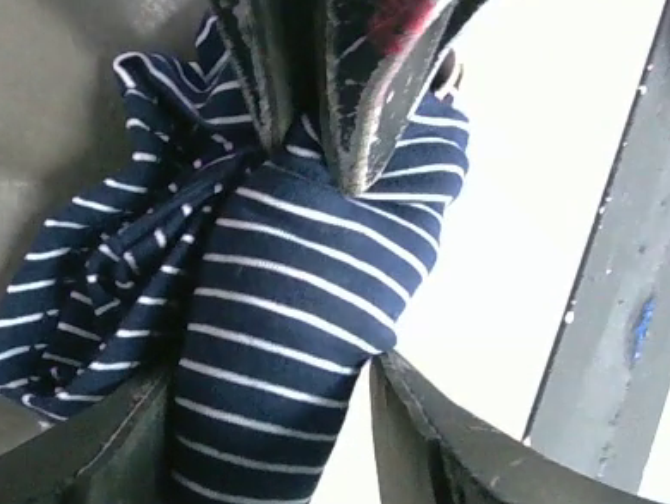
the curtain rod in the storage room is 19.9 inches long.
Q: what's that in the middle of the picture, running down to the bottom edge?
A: it's a bunched-up piece of dark blue cloth with thin white stripes.
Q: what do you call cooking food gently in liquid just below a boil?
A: simmering
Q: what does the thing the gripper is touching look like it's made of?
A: it looks like soft fabric.
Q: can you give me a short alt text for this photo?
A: a close-up of worn gripper jaws over crumpled navy and white striped cloth.
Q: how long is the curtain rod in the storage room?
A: it's 19.9 inches long.
